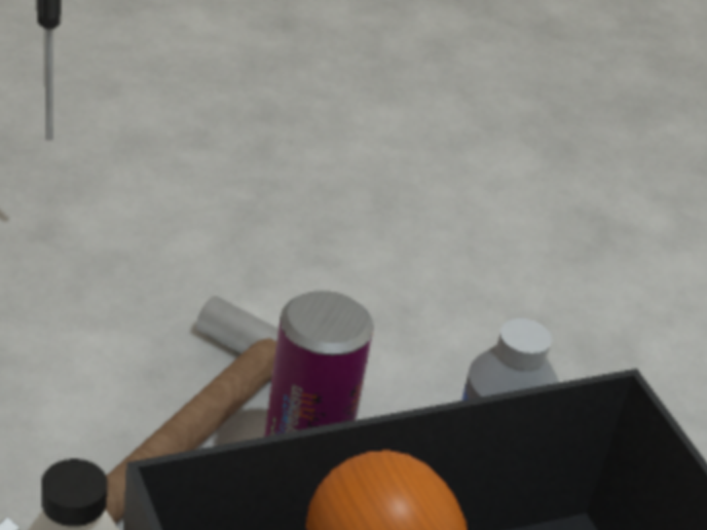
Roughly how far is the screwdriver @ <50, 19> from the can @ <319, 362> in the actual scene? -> 28.5 cm
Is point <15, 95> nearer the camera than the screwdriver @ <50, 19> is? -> no
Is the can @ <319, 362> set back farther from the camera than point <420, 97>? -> no
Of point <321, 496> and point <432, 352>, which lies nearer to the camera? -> point <321, 496>
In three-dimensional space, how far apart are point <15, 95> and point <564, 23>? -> 51.0 cm
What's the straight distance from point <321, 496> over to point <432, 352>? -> 32.4 cm
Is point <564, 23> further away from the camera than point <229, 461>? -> yes
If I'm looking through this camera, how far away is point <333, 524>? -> 73.2 cm
